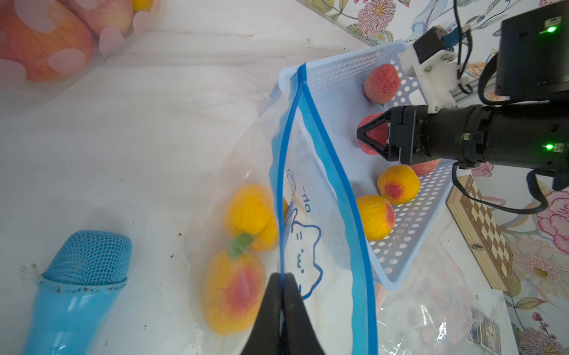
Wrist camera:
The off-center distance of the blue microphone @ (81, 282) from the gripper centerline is 131 mm to the left.
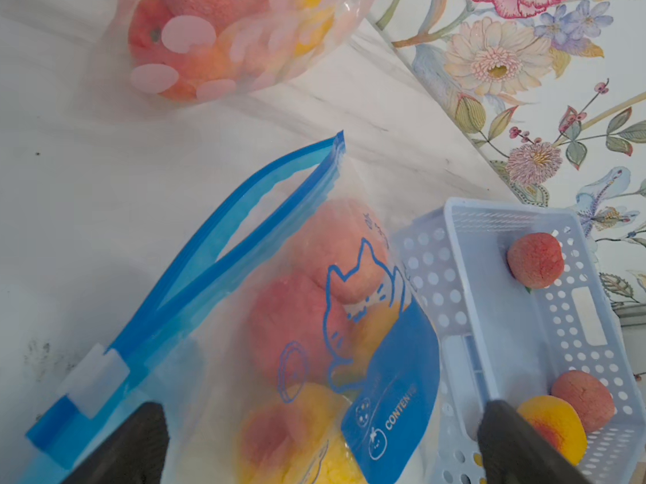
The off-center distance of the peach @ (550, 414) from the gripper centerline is 217 mm to the right.
